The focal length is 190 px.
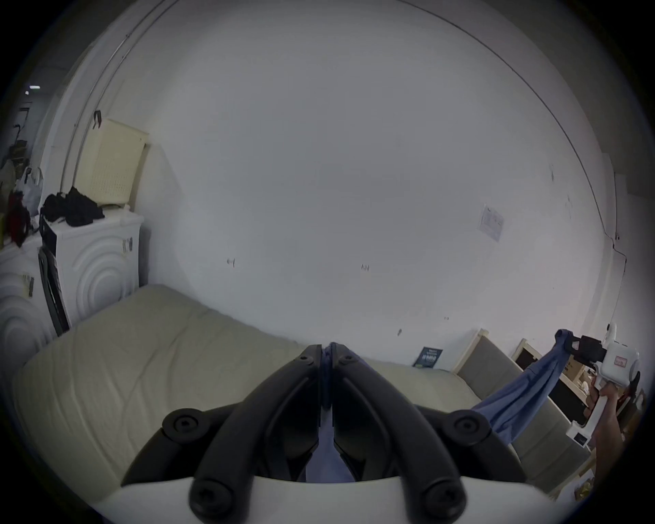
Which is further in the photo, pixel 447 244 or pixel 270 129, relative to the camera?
pixel 447 244

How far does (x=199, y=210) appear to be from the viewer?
850 millimetres

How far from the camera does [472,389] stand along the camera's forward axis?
793mm

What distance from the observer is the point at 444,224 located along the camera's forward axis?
0.881 metres

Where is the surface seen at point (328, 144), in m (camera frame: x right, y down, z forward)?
(0.004, -0.547, 0.793)

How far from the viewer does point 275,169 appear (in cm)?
81.7

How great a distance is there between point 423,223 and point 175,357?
122.3 centimetres

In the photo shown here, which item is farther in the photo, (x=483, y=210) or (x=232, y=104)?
(x=483, y=210)

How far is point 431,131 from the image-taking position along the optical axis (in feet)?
2.520

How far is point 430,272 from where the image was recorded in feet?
3.069

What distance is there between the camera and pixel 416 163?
81.2 centimetres

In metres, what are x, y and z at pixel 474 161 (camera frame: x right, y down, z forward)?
(0.832, -0.575, 0.798)

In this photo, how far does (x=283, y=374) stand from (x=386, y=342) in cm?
108.6

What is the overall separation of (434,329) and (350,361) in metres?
1.175

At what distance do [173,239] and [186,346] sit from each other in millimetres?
642

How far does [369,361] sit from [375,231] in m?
0.704

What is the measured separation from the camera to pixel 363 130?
30.55 inches

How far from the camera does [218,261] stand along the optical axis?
0.907 meters

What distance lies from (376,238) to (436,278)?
1.366ft

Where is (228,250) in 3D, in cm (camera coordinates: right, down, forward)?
(-50.3, -6.2, 89.6)
